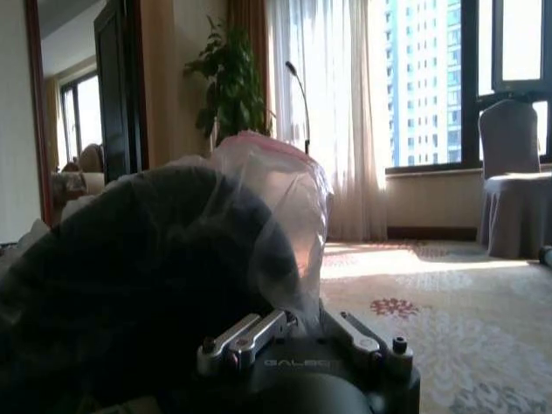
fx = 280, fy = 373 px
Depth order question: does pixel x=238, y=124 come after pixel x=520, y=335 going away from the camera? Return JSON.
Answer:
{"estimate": true}
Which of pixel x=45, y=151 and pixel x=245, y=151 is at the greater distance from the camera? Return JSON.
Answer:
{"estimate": "pixel x=45, y=151"}
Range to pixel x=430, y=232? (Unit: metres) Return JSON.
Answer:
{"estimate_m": 2.66}
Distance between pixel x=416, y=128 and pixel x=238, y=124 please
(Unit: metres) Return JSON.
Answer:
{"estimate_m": 1.77}
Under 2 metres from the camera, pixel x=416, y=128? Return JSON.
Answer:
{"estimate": false}
